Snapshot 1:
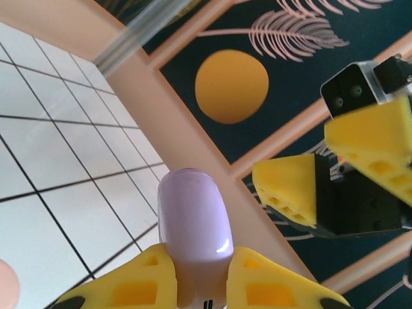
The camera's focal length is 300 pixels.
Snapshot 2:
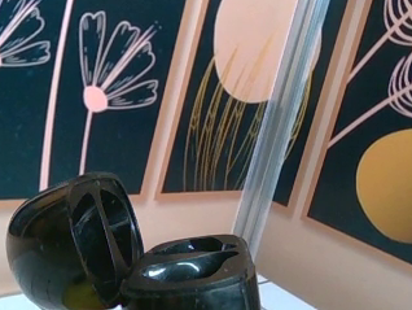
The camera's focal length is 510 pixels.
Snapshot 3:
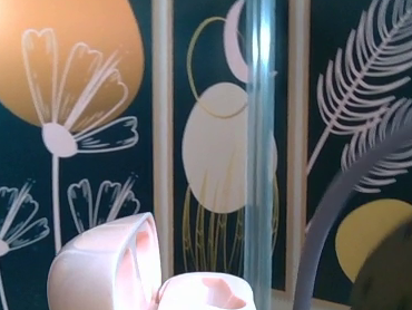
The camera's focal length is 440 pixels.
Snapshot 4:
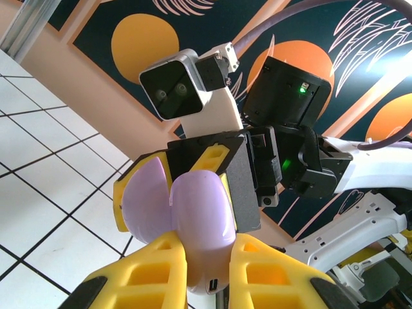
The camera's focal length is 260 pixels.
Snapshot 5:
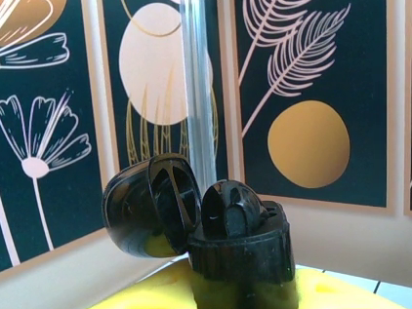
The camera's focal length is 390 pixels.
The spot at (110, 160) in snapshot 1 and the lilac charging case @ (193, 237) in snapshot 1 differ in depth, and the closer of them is the lilac charging case @ (193, 237) in snapshot 1.
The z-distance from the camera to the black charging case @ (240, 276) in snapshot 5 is 0.07 metres.
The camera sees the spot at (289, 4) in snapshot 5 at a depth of 0.74 metres.
